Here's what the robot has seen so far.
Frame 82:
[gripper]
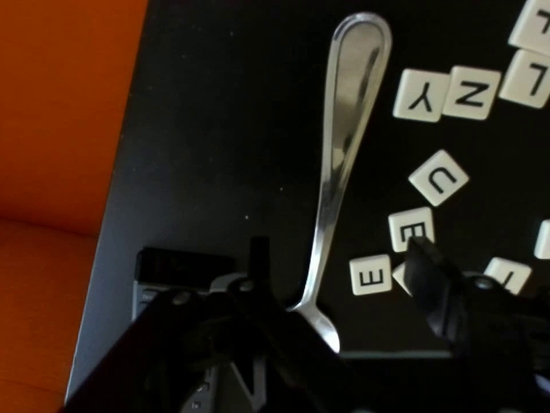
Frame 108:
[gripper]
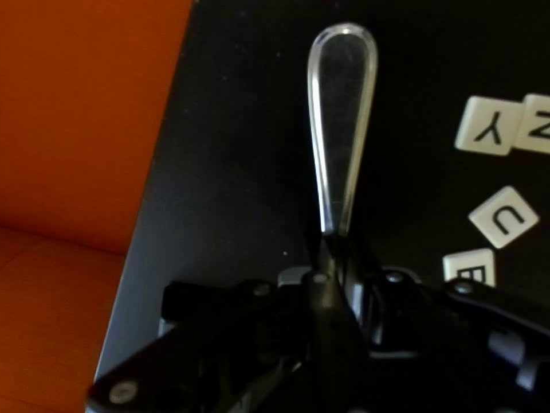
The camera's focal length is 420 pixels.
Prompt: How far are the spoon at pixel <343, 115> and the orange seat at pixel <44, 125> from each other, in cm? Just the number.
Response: 57.3

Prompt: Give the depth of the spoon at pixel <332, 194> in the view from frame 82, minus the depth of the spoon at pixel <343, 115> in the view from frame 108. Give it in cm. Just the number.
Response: 3.3

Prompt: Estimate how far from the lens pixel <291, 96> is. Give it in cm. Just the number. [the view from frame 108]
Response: 14.4

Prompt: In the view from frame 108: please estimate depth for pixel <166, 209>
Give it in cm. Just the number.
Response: 16.7

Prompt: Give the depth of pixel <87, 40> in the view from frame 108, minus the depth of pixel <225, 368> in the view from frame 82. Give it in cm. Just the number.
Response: 32.3

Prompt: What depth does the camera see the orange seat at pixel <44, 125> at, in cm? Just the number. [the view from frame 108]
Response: 58.9

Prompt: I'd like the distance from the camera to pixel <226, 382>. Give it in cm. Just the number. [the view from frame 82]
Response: 22.4

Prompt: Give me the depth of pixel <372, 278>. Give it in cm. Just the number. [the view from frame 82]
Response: 19.6

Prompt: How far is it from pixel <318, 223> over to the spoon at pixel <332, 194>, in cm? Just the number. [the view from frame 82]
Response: 1.5

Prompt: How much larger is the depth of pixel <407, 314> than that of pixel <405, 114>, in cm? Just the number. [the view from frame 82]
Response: 4.2

